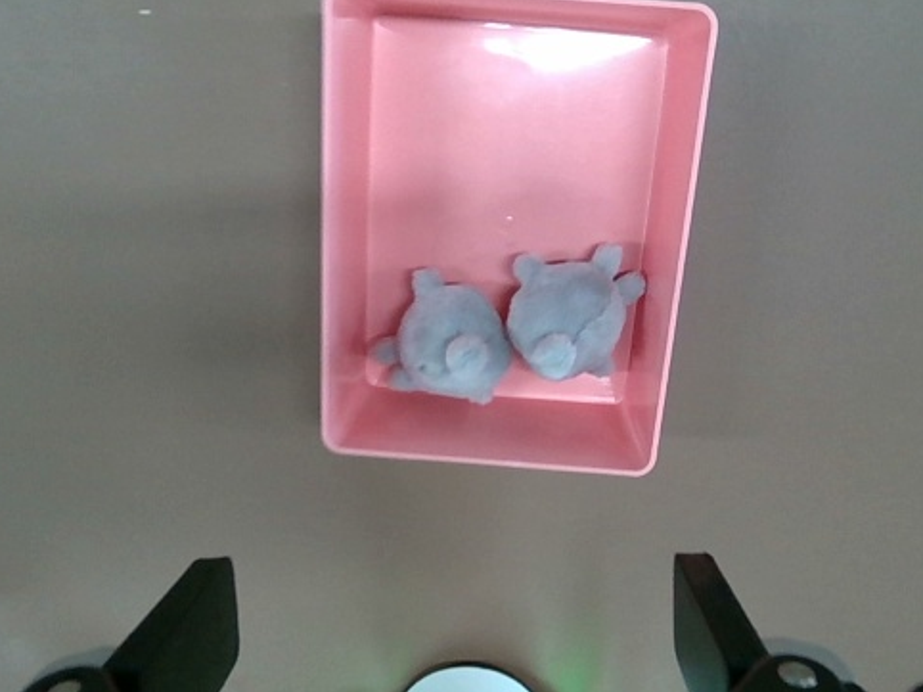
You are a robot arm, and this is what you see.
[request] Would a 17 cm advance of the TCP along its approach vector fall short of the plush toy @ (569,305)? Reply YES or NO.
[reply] YES.
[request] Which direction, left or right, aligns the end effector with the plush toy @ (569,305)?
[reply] right
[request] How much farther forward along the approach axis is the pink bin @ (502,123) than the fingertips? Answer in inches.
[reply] 16.4
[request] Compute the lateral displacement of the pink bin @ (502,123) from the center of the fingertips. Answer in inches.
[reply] right by 0.5
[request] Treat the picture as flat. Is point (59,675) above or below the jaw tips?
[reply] Below.
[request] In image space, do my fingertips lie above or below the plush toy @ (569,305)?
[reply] Below.
